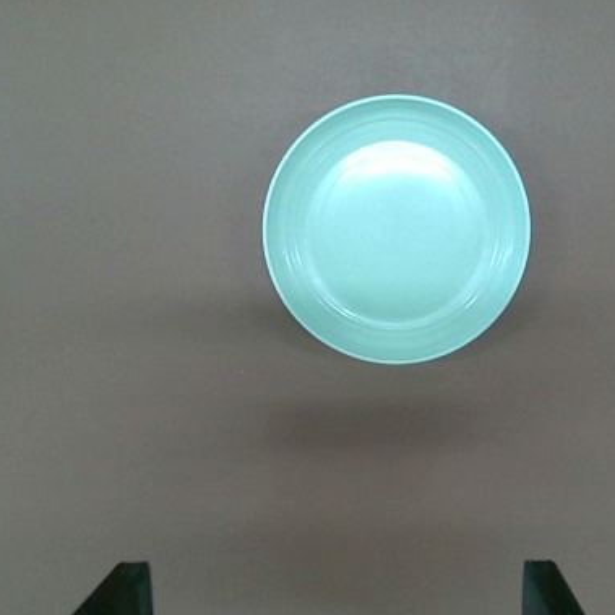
The along-axis distance from the fingertips to the plate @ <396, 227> works out to 33.2 cm.
Relative to where the jaws point in the wrist view, the plate is 11.7 cm up.
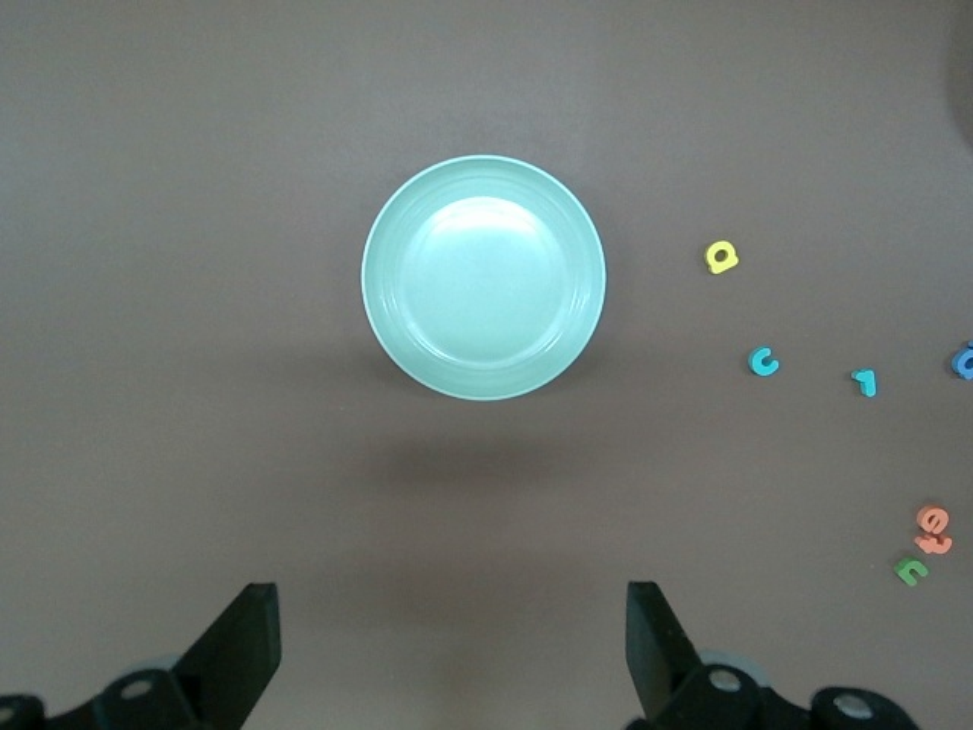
The along-axis distance from the fingertips to the green plate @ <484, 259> works out to 34.3 cm.
Relative to where the jaws point in the wrist view, the green plate is 12.7 cm up.
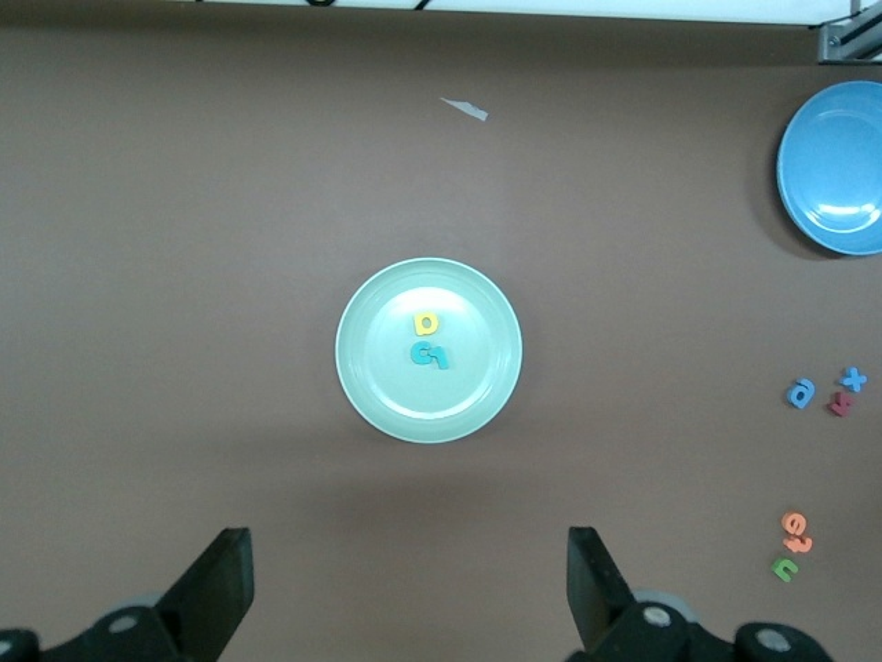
The along-axis distance from the fingertips to the plate @ <427, 331> works out to 42.5 cm.
Relative to where the jaws point in the wrist view, the plate @ <427, 331> is 3.1 cm up.
